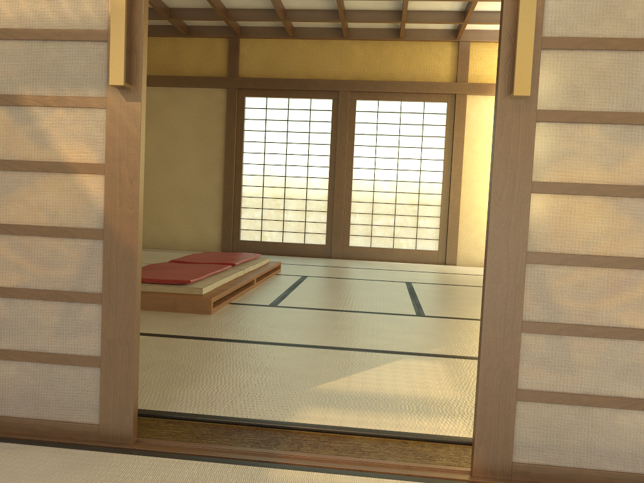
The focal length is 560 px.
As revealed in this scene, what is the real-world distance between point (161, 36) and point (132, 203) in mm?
6844

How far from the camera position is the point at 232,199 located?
24.9ft

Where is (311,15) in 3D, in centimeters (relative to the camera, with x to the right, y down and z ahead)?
(-12, -270, 667)

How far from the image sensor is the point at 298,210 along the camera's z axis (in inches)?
298

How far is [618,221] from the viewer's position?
141 cm

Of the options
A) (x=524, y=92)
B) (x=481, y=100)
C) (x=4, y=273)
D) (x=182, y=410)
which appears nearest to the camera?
(x=524, y=92)

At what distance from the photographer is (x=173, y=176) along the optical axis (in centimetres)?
771

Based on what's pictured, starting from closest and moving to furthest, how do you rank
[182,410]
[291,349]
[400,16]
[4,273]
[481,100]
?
[4,273]
[182,410]
[291,349]
[400,16]
[481,100]

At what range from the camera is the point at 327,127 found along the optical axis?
24.5 feet

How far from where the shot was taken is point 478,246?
7336 millimetres

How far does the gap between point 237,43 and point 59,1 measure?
6.27 meters

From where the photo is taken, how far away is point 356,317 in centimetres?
352

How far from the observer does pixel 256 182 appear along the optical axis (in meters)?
7.60

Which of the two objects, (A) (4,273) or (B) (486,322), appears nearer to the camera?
(B) (486,322)

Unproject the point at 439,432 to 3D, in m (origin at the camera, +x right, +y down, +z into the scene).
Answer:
(0.37, 0.60, 1.76)

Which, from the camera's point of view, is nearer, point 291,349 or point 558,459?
point 558,459

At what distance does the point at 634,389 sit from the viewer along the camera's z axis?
1427 mm

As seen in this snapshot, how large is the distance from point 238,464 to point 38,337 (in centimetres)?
68

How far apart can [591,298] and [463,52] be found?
639cm

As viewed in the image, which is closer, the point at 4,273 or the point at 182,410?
the point at 4,273

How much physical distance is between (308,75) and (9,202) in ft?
20.6

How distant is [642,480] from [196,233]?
683 cm

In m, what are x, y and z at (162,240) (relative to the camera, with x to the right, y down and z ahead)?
(-2.22, -0.01, 7.77)
